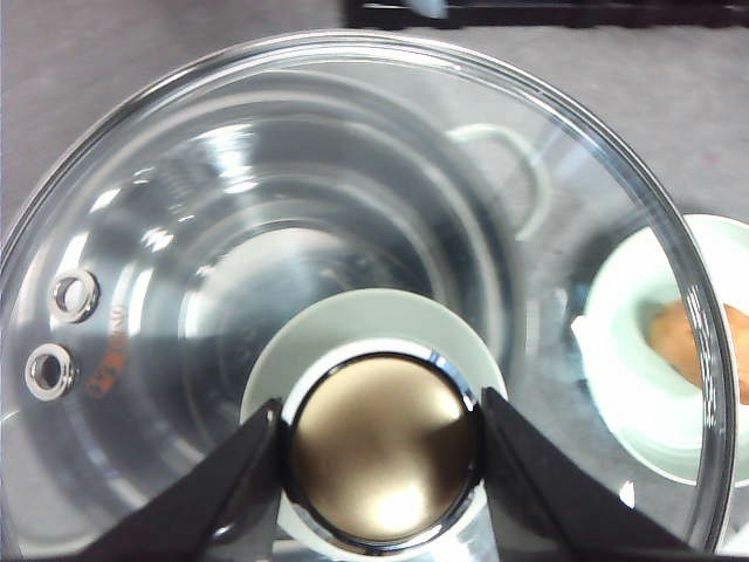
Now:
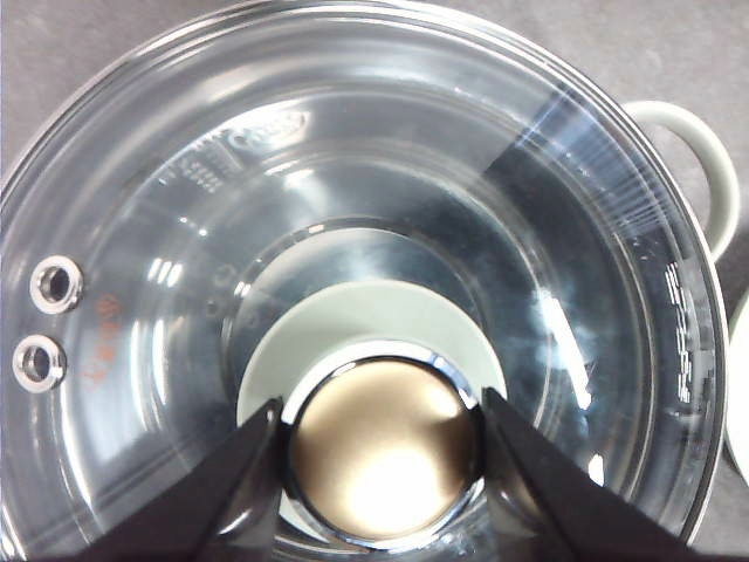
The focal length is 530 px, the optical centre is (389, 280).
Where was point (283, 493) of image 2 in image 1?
moved
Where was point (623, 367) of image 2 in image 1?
[478, 301]
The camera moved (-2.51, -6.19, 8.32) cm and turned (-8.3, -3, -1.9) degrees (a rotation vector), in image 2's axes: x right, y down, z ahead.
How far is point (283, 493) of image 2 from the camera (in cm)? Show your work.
Match in image 1: it moved, so can't triangulate
Depth ~ 11.7 cm
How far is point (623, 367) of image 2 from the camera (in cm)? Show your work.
Match in image 1: (478, 301)
Lens distortion: small
Without the rotation = (478, 301) rotated by (8.3, 3, 1.9) degrees = (508, 227)
Shift in y = 227 - 367 = -140 px
Pixels from centre = 227 - 280 = -53 px
Depth = (focal length * move down - pixels from centre * move ahead) / shift = (530 * (-6.19) - (-53) * 8.32) / (-140) = (-3280.7 - (-440.96)) / (-140) = -2839.74 / (-140) = 20.3 cm
